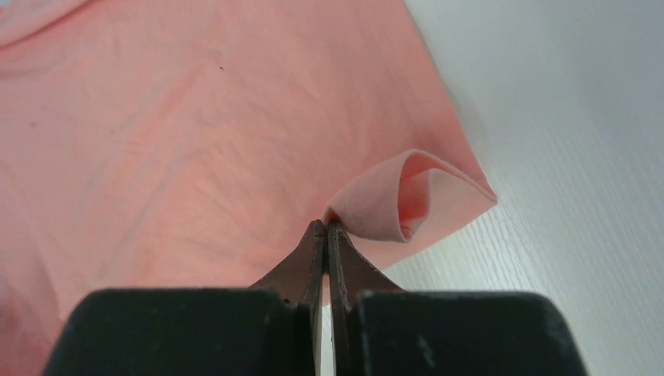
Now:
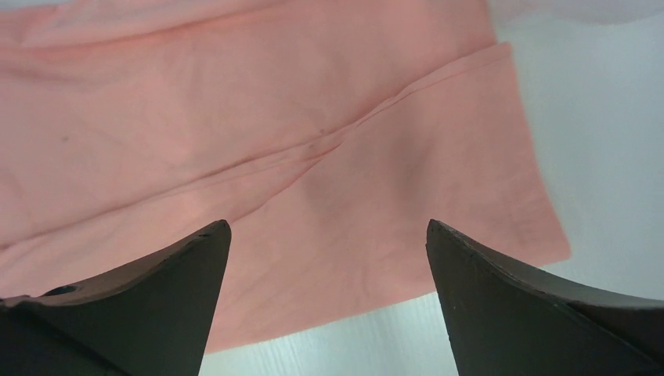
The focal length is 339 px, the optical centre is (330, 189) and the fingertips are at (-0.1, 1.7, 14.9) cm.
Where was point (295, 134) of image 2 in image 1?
[201, 77]
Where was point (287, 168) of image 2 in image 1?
[202, 110]
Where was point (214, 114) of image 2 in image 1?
[135, 76]
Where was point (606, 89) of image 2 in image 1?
out of view
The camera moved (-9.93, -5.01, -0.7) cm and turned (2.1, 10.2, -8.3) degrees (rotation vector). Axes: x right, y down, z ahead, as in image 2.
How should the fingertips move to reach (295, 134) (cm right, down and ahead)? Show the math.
Same point in image 1: (201, 77)
Lens distortion: small
With the camera's turn undone = (201, 77) rotated by (-2.1, -10.2, 8.3) degrees = (147, 59)
Disparity in x = 147 − 295 = -148 px
Pixels from centre = 147 − 330 = -183 px
Depth = (focal length × move right − pixels from centre × move ahead) / disparity = (339 × (-9.93) − (-183) × (-0.7)) / (-148) = (-3366.27 − 128.1) / (-148) = -3494.37 / (-148) = 23.6 cm
Right of the camera = (x − centre x) × depth / focal length = (295 − 330) × 23.6 / 339 = -2.4 cm
Down from the camera = (y − centre y) × depth / focal length = (134 − 189) × 23.6 / 339 = -3.8 cm
From the fingertips = (right, down, depth) − fingertips = (-2.4, -3.8, 23.6) − (-0.1, 1.7, 14.9) = (-2.3, -5.5, 8.7) cm
Is that point where the fingertips would close? no
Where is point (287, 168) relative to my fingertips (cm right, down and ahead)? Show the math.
Same point in image 1: (202, 110)
Lens distortion: small
With the camera's turn undone = (202, 110) rotated by (-2.1, -10.2, 8.3) degrees = (142, 93)
Disparity in x = 142 − 287 = -145 px
Pixels from centre = 142 − 330 = -188 px
Depth = (focal length × move right − pixels from centre × move ahead) / disparity = (339 × (-9.93) − (-188) × (-0.7)) / (-145) = (-3366.27 − 131.6) / (-145) = -3497.87 / (-145) = 24.1 cm
Right of the camera = (x − centre x) × depth / focal length = (287 − 330) × 24.1 / 339 = -3.1 cm
Down from the camera = (y − centre y) × depth / focal length = (168 − 189) × 24.1 / 339 = -1.5 cm
From the fingertips = (right, down, depth) − fingertips = (-3.1, -1.5, 24.1) − (-0.1, 1.7, 14.9) = (-3.0, -3.2, 9.2) cm
Is that point where the fingertips would close? no
